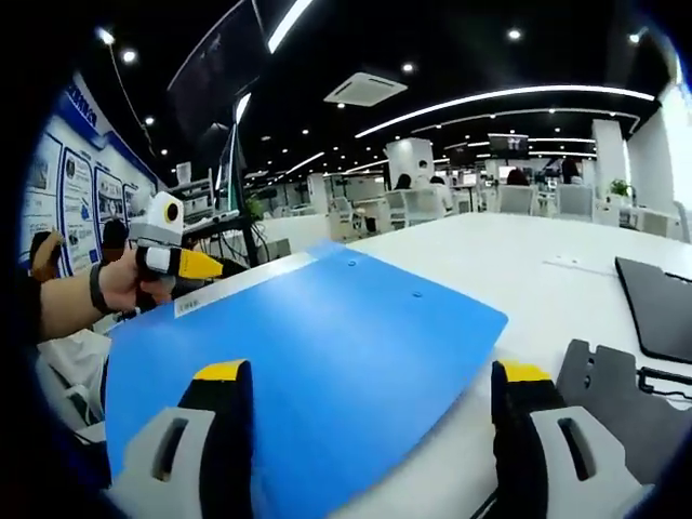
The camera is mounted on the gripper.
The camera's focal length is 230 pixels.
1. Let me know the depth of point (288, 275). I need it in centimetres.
22.9
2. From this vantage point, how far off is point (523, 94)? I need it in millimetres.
2739
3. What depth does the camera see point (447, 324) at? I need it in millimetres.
154
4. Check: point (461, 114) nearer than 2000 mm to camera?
No
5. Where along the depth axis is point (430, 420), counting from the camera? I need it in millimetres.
95
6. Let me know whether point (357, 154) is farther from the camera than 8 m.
No
